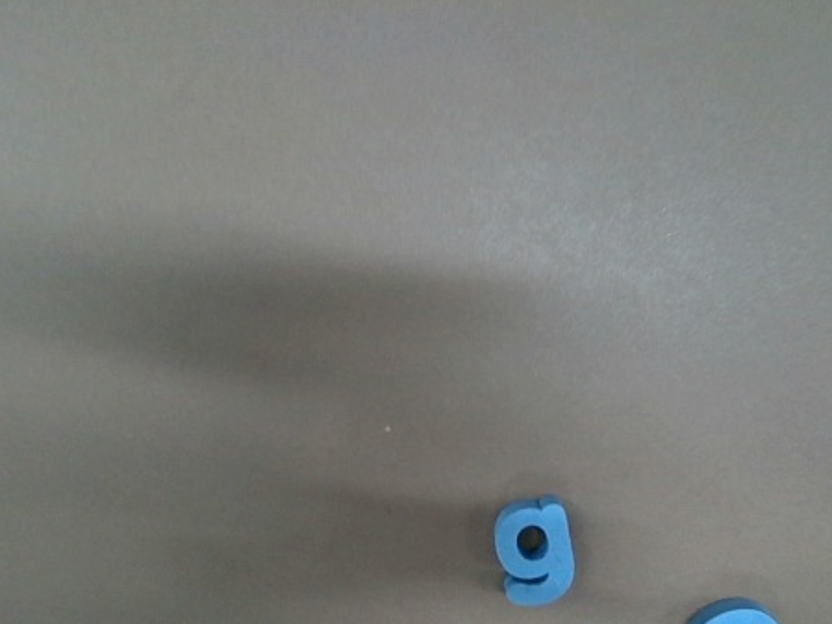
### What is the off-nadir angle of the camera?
Roughly 5 deg.

